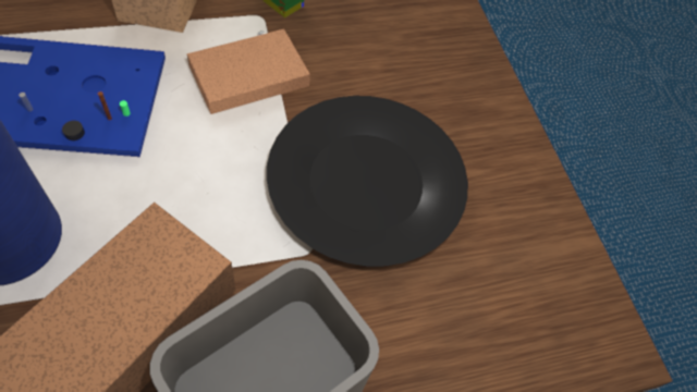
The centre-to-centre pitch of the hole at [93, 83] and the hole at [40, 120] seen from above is 2.7 inches.
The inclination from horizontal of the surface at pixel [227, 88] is 0°.
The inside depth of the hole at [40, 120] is 0.3 inches.
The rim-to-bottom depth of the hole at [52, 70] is 0.4 inches.
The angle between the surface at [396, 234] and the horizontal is 20°.
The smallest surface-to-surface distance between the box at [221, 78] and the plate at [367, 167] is 1.5 inches.
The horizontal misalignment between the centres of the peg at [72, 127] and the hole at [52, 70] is 3.6 inches.
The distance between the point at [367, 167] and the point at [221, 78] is 7.3 inches.
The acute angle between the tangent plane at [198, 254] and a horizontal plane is 0°.
